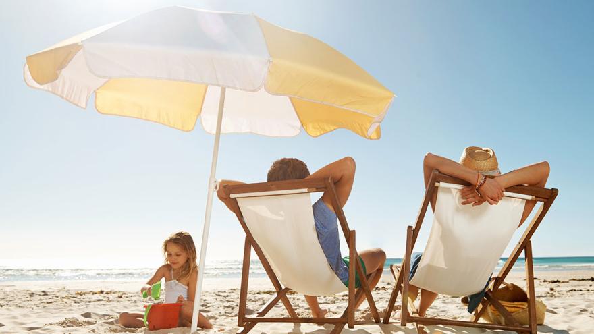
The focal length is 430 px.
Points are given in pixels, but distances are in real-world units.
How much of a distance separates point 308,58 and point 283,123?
6.06 feet

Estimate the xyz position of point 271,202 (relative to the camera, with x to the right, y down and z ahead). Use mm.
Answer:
(-163, 224, 2723)

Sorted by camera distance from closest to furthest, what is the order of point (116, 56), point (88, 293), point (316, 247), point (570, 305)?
1. point (116, 56)
2. point (316, 247)
3. point (570, 305)
4. point (88, 293)

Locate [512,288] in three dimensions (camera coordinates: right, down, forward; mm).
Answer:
(1727, 973, 3484)

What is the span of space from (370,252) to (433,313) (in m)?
1.86

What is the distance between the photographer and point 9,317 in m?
4.32

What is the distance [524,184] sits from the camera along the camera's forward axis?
269 centimetres

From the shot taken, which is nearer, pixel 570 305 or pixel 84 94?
pixel 84 94

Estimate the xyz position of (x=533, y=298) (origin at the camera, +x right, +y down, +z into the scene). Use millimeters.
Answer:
(1584, 881, 2912)

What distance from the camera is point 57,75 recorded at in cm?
237

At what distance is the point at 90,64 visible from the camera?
87.0 inches

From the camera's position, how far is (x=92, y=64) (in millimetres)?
2211

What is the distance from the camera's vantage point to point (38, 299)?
23.2ft

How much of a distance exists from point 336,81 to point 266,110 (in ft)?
6.24

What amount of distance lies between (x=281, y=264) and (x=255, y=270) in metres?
18.8

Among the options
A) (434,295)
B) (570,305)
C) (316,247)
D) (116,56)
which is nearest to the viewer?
(116,56)

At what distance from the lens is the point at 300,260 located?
2.88 meters

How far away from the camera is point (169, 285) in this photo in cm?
379

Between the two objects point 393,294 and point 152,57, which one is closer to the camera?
point 152,57

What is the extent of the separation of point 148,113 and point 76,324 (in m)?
2.01

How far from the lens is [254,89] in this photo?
2230 mm

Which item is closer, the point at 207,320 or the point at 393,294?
the point at 393,294

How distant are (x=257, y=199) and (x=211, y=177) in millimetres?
412
